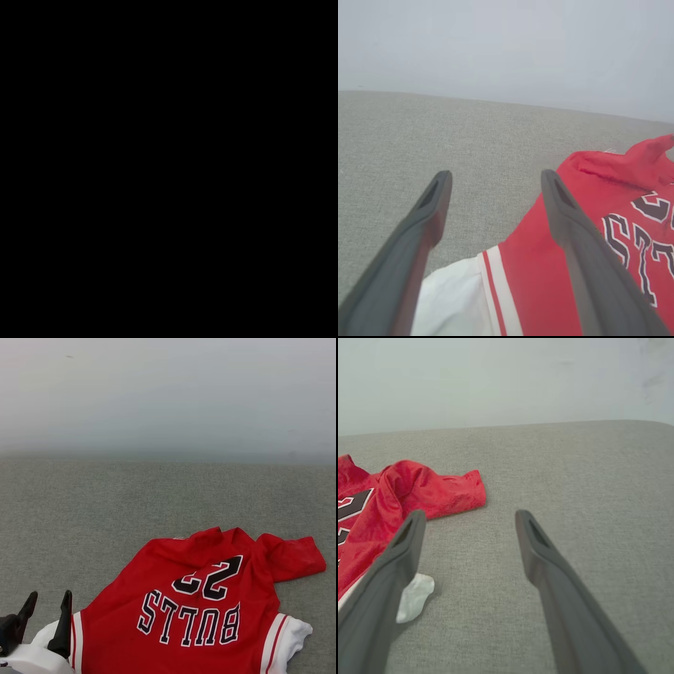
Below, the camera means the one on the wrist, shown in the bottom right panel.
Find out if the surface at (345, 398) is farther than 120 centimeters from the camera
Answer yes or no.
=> no
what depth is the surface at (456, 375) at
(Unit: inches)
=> 21.3 inches
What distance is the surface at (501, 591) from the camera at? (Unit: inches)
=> 8.5 inches
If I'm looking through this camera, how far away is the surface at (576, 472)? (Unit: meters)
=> 0.335 meters
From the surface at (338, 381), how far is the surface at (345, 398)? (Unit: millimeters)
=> 45 millimeters
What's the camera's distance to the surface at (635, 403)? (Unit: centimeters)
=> 61.5 centimeters
